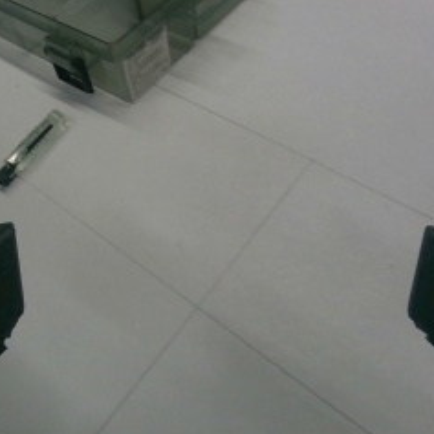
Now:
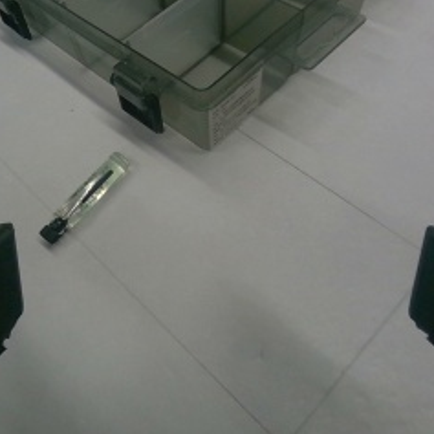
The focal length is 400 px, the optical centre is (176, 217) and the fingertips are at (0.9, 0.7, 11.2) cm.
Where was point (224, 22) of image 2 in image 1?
[139, 3]
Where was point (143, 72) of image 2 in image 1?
[68, 38]
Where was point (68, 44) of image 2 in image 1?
[12, 35]
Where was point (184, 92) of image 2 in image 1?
[100, 49]
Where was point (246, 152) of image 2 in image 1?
[163, 101]
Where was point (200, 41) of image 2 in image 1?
[120, 19]
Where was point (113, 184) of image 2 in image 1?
[54, 136]
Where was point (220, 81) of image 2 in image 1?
[128, 36]
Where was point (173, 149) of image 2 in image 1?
[103, 105]
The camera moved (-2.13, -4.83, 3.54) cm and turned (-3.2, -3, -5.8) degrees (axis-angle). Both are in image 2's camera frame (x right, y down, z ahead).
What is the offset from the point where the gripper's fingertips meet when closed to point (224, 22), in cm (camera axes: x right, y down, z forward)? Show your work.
Same point in image 1: (139, 3)
Lens distortion: small
Without the rotation = (139, 3) rotated by (3.2, 3, 5.8) degrees = (183, -28)
Parallax in y = -28 - 22 = -50 px
Pixels from centre = -28 - 217 = -245 px
Depth = (focal length · move down - pixels from centre · move ahead) / parallax = (400 · (-4.83) - (-245) · 3.54) / (-50) = (-1932 - (-867.3)) / (-50) = -1064.7 / (-50) = 21.3 cm
Right of the camera = (x - centre x) · depth / focal length = (224 - 176) · 21.3 / 400 = 2.6 cm
Down from the camera = (y - centre y) · depth / focal length = (22 - 217) · 21.3 / 400 = -10.4 cm
Offset = (right, down, depth) - fingertips = (2.6, -10.4, 21.3) - (0.9, 0.7, 11.2) = (1.7, -11.1, 10.1) cm
Between the fingers? no
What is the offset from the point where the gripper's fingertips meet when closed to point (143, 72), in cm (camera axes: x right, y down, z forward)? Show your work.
Same point in image 1: (68, 38)
Lens distortion: small
Without the rotation = (68, 38) rotated by (3.2, 3, 5.8) degrees = (107, 4)
Parallax in y = 4 - 72 = -68 px
Pixels from centre = 4 - 217 = -213 px
Depth = (focal length · move down - pixels from centre · move ahead) / parallax = (400 · (-4.83) - (-213) · 3.54) / (-68) = (-1932 - (-754.02)) / (-68) = -1177.98 / (-68) = 17.3 cm
Right of the camera = (x - centre x) · depth / focal length = (143 - 176) · 17.3 / 400 = -1.4 cm
Down from the camera = (y - centre y) · depth / focal length = (72 - 217) · 17.3 / 400 = -6.3 cm
Offset = (right, down, depth) - fingertips = (-1.4, -6.3, 17.3) - (0.9, 0.7, 11.2) = (-2.3, -7.0, 6.1) cm
Between the fingers? no
